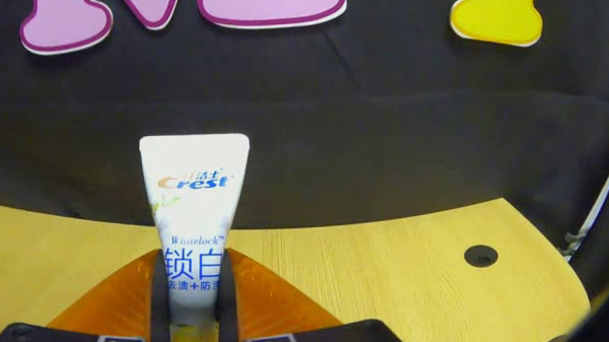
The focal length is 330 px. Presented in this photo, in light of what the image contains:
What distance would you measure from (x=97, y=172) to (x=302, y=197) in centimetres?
29.1

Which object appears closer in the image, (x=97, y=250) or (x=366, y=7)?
(x=366, y=7)

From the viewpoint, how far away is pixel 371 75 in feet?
1.171

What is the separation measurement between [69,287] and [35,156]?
22.7 cm

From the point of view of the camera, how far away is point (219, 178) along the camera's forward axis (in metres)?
0.126

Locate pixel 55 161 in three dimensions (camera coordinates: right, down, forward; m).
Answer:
(-0.348, 0.001, 0.367)

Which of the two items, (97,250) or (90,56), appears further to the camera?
(97,250)

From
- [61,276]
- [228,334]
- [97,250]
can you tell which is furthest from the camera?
[97,250]

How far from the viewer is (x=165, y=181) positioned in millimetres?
120

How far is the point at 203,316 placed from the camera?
0.392ft

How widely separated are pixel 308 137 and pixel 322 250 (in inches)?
7.31

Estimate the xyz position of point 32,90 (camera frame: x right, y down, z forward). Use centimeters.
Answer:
(-32.8, -10.1, 28.6)

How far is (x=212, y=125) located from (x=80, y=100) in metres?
0.167

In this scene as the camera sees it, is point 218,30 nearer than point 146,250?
Yes

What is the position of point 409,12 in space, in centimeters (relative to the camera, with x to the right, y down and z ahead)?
(13.4, -18.6, 31.9)

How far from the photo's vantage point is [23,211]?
44.8 cm

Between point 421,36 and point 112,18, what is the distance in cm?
35.0

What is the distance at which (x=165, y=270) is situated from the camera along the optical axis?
118 mm

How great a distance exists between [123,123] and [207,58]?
0.141m

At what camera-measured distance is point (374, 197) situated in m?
0.480

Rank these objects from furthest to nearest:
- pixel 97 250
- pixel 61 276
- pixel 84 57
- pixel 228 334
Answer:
pixel 97 250
pixel 61 276
pixel 84 57
pixel 228 334

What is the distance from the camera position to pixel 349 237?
48.3 centimetres

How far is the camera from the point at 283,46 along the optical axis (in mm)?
317
